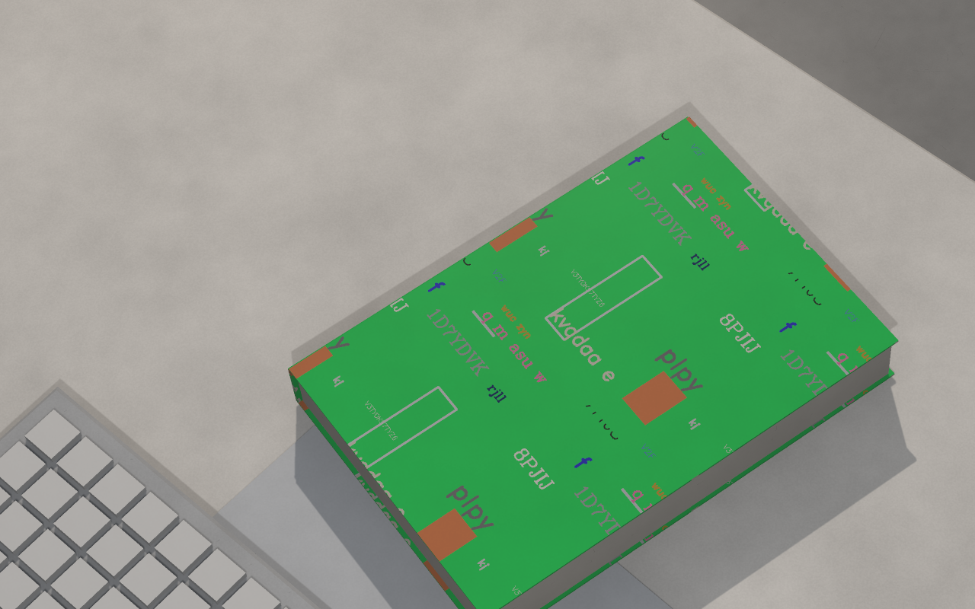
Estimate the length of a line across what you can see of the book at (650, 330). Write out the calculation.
Real span ≈ 20.2 cm
Endpoints: (383, 511), (796, 232)
Span in pixels = √((796 - 383)² + (511 - 232)²) = 498 px
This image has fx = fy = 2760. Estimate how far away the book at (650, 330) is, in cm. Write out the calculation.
Distance from the camera = focal length × real span / span in pixels = 2760 × 20.2 / 498 = 112.0 cm
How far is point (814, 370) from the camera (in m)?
1.084
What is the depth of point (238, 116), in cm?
120.2
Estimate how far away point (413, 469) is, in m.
1.074
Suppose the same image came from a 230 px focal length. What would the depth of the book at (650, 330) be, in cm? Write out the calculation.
Distance from the camera = focal length × real span / span in pixels = 230 × 20.2 / 498 = 9.3 cm
